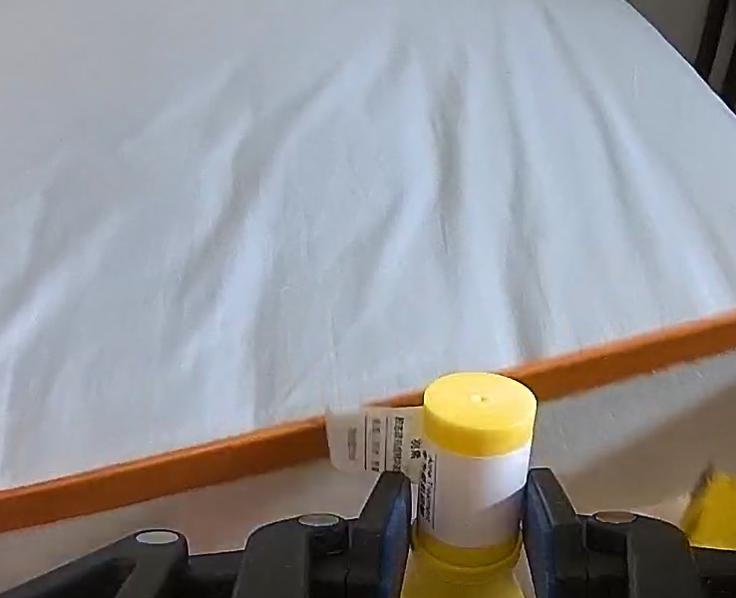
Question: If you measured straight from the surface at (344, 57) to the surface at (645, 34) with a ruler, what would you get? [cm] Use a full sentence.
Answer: A string stretched from the surface at (344, 57) to the surface at (645, 34) would measure 22.0 cm.

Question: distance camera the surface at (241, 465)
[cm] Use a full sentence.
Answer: Along the camera's viewing axis, the surface at (241, 465) is 15.2 cm out.

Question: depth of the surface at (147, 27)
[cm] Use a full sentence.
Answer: From the lens, the surface at (147, 27) is about 51.9 cm away.

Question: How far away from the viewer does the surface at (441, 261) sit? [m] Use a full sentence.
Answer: In camera coordinates, the surface at (441, 261) has a depth of 0.346 m.

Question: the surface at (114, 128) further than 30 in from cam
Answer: no

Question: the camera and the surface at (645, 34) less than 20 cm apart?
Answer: no

